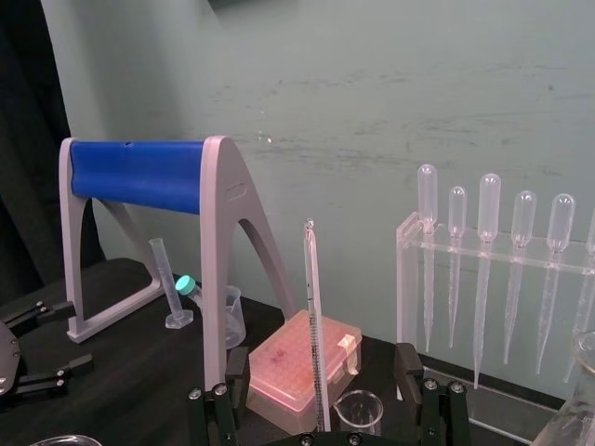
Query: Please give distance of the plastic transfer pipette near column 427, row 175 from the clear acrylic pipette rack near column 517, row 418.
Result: 0.240 metres
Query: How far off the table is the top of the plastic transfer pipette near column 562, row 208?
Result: 0.221 metres
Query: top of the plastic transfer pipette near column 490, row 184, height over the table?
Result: 0.231 metres
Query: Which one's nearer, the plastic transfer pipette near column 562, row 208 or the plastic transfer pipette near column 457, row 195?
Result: the plastic transfer pipette near column 562, row 208
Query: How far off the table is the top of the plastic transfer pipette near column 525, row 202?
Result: 0.221 metres
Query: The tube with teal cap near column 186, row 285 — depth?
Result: 0.428 metres
